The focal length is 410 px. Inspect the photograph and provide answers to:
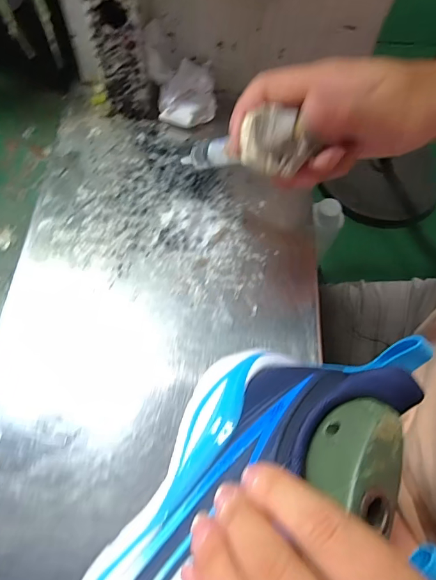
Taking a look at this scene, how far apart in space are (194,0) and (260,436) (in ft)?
1.092

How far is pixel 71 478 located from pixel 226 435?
0.119m

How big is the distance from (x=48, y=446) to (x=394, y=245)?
3.730 feet

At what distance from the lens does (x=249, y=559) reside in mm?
136

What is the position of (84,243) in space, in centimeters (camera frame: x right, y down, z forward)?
(-10.8, -3.8, 32.9)

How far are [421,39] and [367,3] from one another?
54.00 inches

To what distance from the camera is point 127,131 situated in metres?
0.376

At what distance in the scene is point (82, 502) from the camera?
0.813ft

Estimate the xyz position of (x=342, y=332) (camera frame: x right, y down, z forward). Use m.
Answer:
(0.145, 0.050, 0.473)

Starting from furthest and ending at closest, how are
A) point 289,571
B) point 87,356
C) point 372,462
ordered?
point 87,356 → point 372,462 → point 289,571

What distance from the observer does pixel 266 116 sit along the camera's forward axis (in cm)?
23.0

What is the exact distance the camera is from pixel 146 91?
0.362m

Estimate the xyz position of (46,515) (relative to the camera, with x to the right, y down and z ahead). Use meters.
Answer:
(-0.103, 0.136, 0.244)

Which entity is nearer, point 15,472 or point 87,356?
point 15,472

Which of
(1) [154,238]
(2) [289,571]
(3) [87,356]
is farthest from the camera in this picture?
(1) [154,238]

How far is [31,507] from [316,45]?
1.356 ft

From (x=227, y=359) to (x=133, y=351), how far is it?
0.270 feet

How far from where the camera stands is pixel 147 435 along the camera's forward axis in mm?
270

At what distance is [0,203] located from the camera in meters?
0.370

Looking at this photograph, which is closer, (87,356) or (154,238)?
(87,356)

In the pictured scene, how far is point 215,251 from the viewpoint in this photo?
1.078 feet

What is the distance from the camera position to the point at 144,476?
0.257 m

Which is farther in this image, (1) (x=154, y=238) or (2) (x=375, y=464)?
(1) (x=154, y=238)
